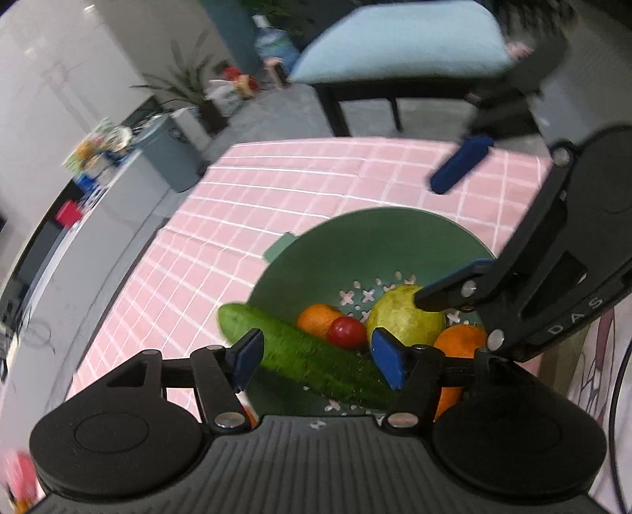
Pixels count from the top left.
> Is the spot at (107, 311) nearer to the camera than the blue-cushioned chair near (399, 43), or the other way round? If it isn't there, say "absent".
The blue-cushioned chair near (399, 43)
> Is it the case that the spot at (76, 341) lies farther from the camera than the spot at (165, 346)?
Yes
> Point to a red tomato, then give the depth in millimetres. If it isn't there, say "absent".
(347, 332), 199 mm
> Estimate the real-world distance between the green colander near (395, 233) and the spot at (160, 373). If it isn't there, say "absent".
191 mm
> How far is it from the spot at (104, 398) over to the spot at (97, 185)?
1812 mm
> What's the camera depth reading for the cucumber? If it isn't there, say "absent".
176 mm
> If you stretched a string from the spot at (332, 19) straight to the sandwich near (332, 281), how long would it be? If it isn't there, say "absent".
absent
